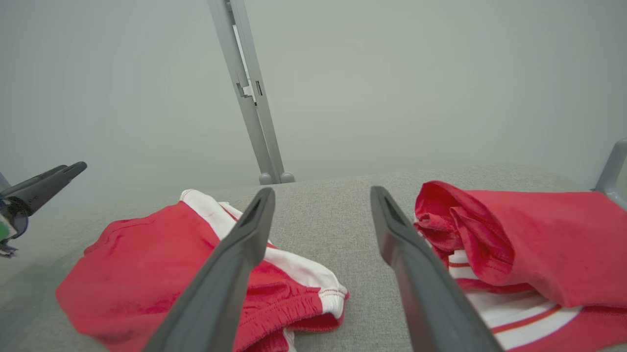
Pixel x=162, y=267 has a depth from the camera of 0.222 m.
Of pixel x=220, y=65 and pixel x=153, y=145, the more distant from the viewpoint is pixel x=153, y=145.
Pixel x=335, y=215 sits 0.301 m from the camera.
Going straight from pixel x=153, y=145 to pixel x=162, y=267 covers 0.623 m.
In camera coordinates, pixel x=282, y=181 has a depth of 0.725 m.
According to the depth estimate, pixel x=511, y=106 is 0.572 m from the camera.
